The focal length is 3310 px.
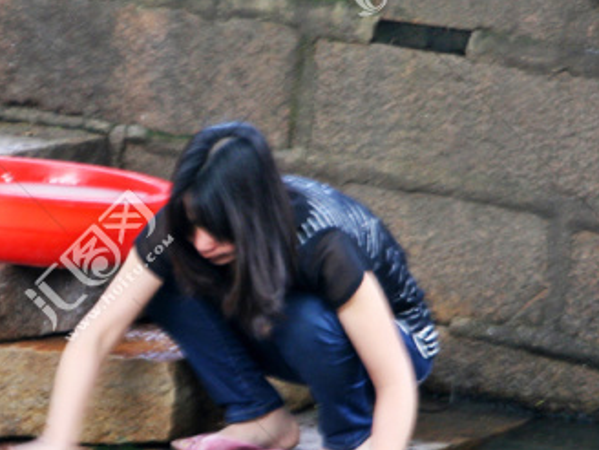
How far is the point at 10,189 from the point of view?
816cm

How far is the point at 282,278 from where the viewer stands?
23.2ft

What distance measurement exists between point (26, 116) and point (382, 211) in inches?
51.4

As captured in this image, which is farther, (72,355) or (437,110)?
(437,110)

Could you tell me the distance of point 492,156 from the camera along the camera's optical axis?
8894mm

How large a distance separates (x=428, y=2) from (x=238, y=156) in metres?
2.03

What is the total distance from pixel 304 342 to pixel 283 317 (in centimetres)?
10

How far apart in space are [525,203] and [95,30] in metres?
1.46

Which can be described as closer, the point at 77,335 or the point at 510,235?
the point at 77,335

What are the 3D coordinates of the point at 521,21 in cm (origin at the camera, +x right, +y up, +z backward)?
(58, 53, -871)

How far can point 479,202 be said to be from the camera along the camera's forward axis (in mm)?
8985

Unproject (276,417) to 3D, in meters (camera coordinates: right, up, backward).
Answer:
(-0.05, -0.46, -7.94)

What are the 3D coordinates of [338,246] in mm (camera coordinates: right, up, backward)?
(85, -45, -7167)

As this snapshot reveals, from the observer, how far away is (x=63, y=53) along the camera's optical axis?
9.72 metres

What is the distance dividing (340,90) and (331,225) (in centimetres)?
192

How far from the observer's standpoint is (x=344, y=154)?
30.2 feet

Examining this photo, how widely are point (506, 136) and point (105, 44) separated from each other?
1.37 meters

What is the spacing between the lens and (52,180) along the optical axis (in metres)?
8.75

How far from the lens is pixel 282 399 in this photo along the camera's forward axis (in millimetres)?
7949

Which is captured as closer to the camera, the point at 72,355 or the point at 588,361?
the point at 72,355

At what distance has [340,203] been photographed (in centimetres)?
755
